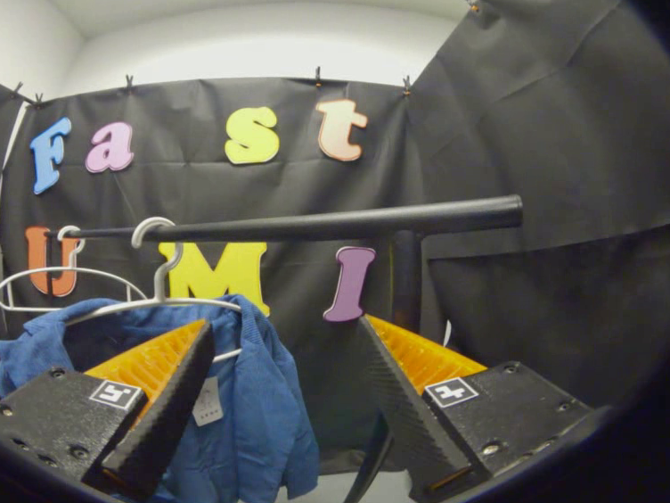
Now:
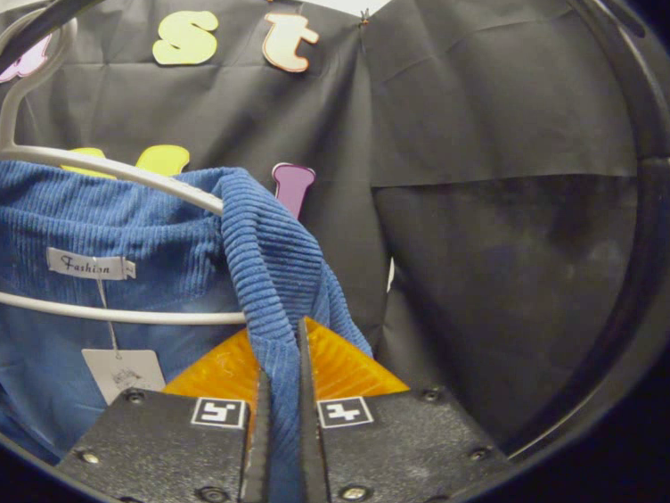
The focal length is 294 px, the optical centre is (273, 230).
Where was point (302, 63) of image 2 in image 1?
[355, 151]
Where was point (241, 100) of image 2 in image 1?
[307, 193]
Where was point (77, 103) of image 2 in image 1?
[168, 201]
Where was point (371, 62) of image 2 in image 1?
[418, 137]
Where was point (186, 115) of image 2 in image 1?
[261, 211]
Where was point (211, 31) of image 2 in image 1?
[272, 128]
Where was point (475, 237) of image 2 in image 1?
[507, 303]
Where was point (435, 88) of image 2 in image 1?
[471, 164]
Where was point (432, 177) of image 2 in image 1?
[473, 249]
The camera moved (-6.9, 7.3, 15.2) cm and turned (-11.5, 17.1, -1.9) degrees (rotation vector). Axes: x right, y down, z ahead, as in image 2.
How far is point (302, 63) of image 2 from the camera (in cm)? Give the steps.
Match in image 1: (355, 151)
Lens distortion: too large to triangulate
Depth by eye ≈ 72.4 cm
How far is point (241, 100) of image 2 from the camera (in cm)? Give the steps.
Match in image 1: (307, 193)
Lens distortion: too large to triangulate
Depth by eye ≈ 66.4 cm
